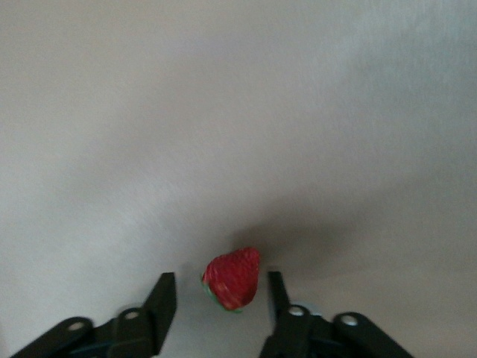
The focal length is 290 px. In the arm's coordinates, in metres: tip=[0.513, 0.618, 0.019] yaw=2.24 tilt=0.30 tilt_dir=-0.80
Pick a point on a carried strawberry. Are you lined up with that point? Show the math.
Carried strawberry: pixel (231, 275)
Where the gripper would land: (221, 285)
Offset right in the image ~ 0.013 m
Offset up in the image ~ 0.016 m
Image right, in the arm's axes = (cos(yaw), sin(yaw)) = (cos(2.24), sin(2.24)) = (-0.620, 0.784)
Image up, in the arm's axes = (-sin(yaw), cos(yaw)) = (-0.784, -0.620)
Move = offset right * image right + offset up * image up = 0.013 * (-0.620, 0.784) + 0.016 * (-0.784, -0.620) = (-0.021, 0.000) m
Target = tip + move = (0.513, 0.618) + (-0.021, 0.000) = (0.492, 0.618) m
Distance to move = sqrt((-0.021)**2 + 0.000**2) = 0.021 m
Lined up (within 0.02 m)? 0.021 >= 0.02, so no
